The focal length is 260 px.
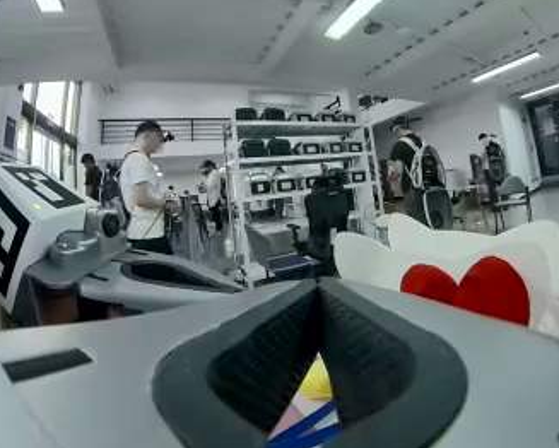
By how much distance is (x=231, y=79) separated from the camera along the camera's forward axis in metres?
3.350

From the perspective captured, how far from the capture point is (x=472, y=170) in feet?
14.705

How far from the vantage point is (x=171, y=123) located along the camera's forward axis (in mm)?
5117

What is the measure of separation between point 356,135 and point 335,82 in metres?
0.996

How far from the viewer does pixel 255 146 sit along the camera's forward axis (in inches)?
119.61

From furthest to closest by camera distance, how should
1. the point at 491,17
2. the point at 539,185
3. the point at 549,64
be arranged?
the point at 539,185 > the point at 549,64 > the point at 491,17

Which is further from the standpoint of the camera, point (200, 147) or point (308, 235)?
point (200, 147)

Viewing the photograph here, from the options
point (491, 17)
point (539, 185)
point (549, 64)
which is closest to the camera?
point (491, 17)

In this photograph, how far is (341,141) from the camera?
141.65 inches

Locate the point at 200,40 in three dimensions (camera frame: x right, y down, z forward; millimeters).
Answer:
(-1055, -2177, 2621)

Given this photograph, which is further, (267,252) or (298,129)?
(298,129)

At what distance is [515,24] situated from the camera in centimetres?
201.5

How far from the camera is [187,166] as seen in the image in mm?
5500

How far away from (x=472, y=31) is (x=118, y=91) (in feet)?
24.369

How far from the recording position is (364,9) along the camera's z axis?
1.701 metres

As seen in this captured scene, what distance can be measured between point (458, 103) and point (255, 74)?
14.320 ft

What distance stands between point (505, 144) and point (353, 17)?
4677 mm

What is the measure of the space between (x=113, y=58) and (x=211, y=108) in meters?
2.638

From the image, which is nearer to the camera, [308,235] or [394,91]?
[308,235]

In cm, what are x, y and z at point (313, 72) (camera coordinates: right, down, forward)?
(51.2, -242.4, 365.4)

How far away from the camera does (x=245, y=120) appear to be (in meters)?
2.903

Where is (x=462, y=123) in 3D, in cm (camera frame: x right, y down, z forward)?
(389.2, -196.0, 435.6)

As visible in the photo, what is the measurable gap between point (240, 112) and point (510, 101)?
582.6 cm
